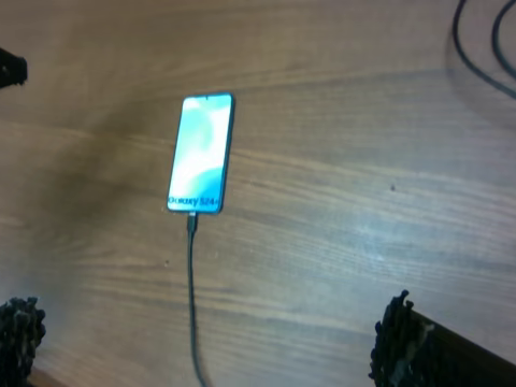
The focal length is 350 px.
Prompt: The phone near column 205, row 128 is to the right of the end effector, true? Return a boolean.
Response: False

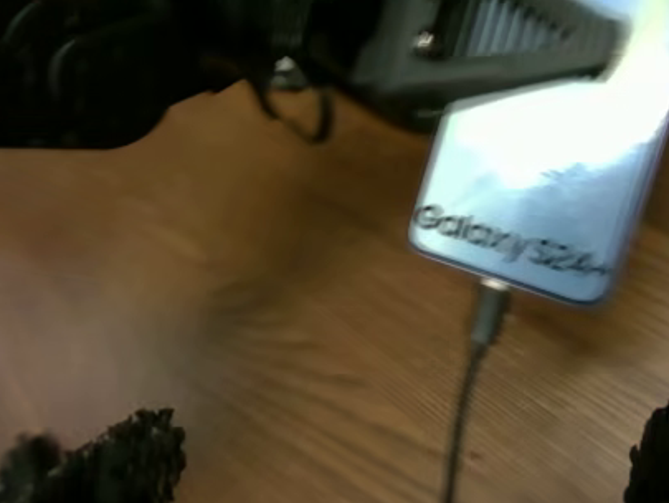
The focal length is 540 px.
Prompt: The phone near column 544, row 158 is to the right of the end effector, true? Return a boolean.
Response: True

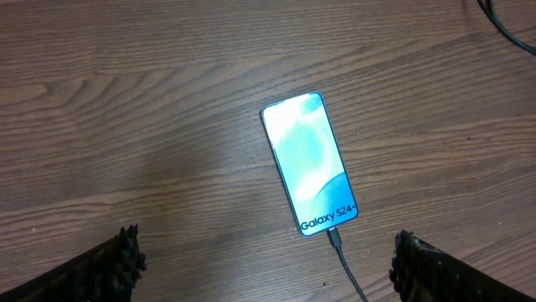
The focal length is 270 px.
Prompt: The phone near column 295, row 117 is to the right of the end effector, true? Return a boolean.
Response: True

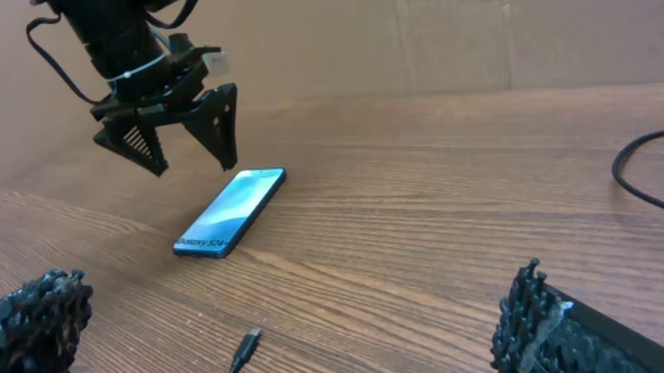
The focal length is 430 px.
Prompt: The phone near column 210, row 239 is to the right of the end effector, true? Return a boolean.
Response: False

